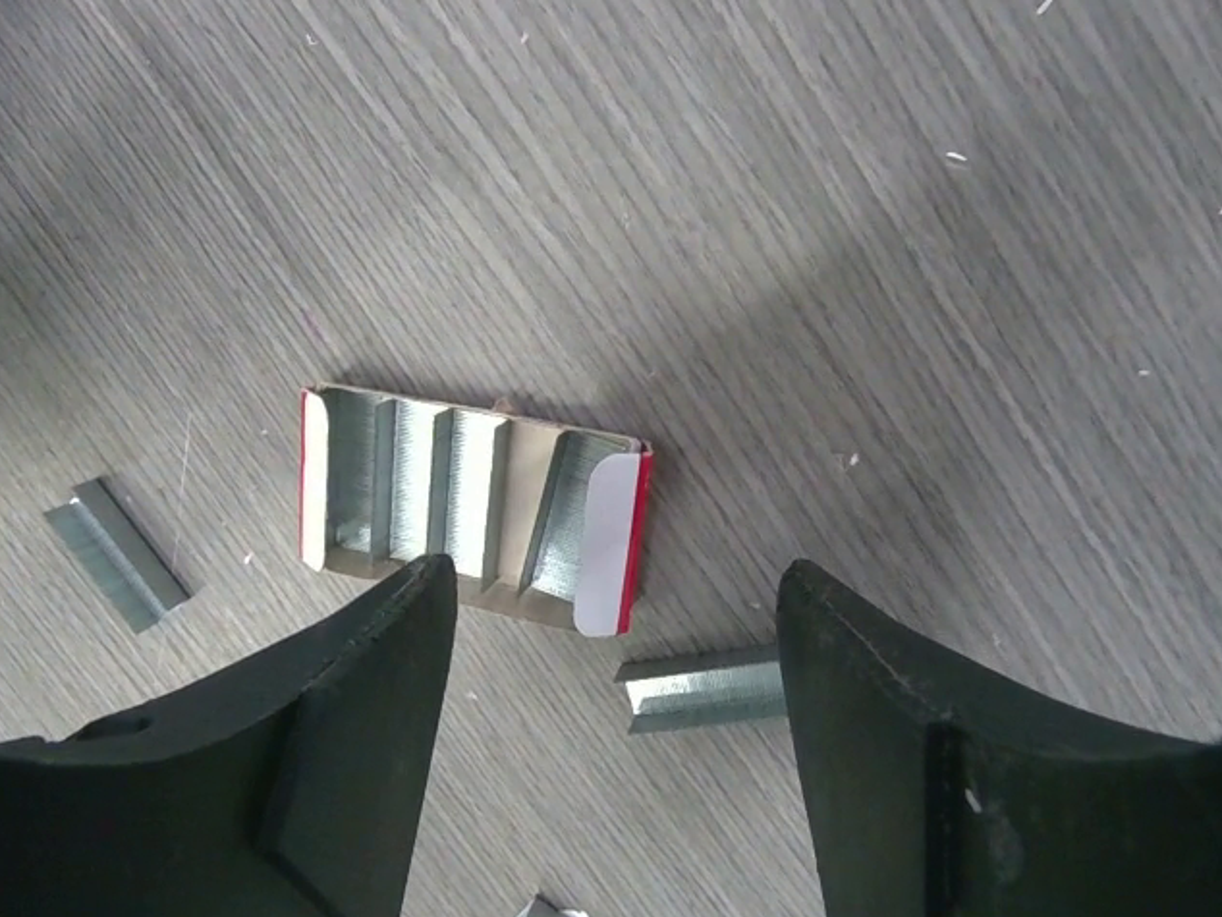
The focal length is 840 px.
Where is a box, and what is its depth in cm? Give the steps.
Pixel: (502, 491)
Endpoints: (302, 476), (639, 542)
Size in the image = √((639 − 302)² + (542 − 476)²) = 343 px
Actual size ≈ 7.0 cm
Depth = focal length × actual size / size in the image = 840 × 7.0 / 343 = 17.1 cm
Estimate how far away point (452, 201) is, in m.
0.16
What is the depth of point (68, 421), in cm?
19.3
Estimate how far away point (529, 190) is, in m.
0.15
